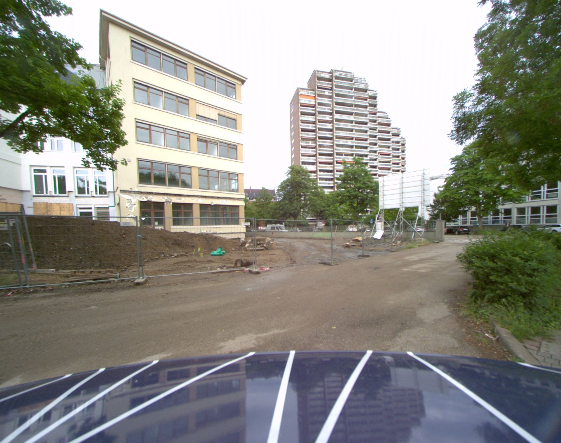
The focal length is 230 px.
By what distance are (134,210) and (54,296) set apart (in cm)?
1911

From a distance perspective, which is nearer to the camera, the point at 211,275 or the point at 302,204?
the point at 211,275

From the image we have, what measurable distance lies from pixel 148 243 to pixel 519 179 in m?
16.8

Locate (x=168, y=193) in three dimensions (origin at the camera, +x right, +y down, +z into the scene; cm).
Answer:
(-1174, -285, 2510)

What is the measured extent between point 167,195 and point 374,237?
72.1 ft

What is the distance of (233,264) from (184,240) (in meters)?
7.28

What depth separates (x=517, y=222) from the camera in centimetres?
3593

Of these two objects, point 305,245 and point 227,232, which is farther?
point 227,232

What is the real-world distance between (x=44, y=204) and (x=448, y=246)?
39.1 meters

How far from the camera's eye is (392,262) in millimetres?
9576

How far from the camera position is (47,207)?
1043 inches

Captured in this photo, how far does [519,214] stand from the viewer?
119 ft

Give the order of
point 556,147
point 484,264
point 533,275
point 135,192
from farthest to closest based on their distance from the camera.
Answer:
1. point 135,192
2. point 556,147
3. point 484,264
4. point 533,275

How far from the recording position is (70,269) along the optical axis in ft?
30.5

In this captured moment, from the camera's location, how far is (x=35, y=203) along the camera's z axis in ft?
86.3

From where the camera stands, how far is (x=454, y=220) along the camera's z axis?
155 feet

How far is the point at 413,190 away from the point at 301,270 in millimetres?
18584

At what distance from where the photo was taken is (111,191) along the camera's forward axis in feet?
89.7

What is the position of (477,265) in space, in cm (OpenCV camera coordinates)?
(327, 72, 355)

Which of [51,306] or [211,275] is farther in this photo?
[211,275]

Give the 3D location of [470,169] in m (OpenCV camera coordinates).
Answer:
(27.14, -7.30, 31.51)

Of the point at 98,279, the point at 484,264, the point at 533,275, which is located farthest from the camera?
the point at 98,279

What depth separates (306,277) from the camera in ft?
23.9
